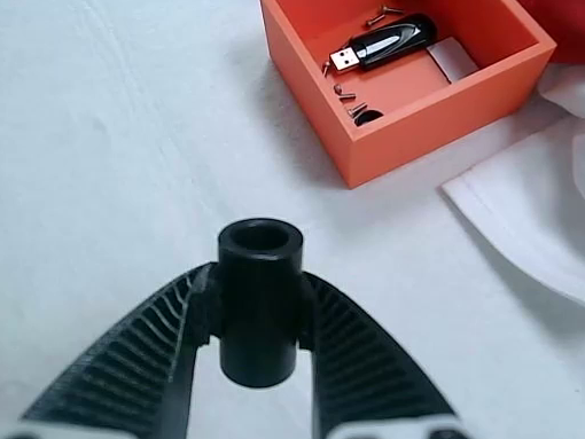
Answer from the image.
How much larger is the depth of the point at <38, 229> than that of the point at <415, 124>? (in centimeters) 4.1 centimeters
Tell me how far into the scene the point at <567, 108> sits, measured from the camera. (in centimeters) 25.2 centimeters
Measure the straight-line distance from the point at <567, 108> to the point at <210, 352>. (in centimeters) 20.6 centimeters
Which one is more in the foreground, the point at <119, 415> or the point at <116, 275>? The point at <119, 415>
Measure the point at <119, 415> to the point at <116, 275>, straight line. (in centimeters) 18.6 centimeters
